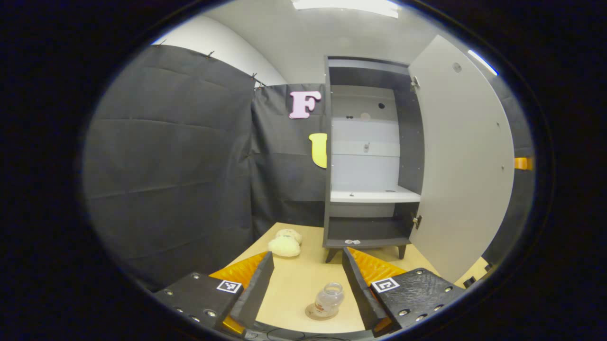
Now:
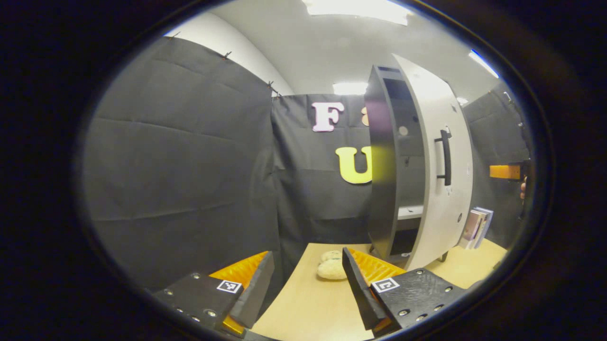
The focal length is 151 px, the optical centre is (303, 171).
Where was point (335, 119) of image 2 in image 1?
[312, 107]
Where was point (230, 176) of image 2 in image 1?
[206, 159]
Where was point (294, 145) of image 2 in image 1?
[271, 131]
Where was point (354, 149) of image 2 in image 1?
[326, 135]
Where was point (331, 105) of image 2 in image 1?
[309, 94]
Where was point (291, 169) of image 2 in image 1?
[265, 153]
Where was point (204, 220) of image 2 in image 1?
[181, 194]
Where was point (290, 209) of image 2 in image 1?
[264, 190]
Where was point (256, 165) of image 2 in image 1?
[232, 149]
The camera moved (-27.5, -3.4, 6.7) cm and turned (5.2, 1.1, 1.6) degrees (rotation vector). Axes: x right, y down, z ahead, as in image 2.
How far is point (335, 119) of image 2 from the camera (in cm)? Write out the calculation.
Same point in image 1: (312, 107)
Lens distortion: too large to triangulate
Estimated depth ≈ 140.7 cm
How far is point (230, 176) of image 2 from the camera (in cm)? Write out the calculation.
Same point in image 1: (206, 159)
Lens distortion: too large to triangulate
Estimated depth ≈ 84.8 cm
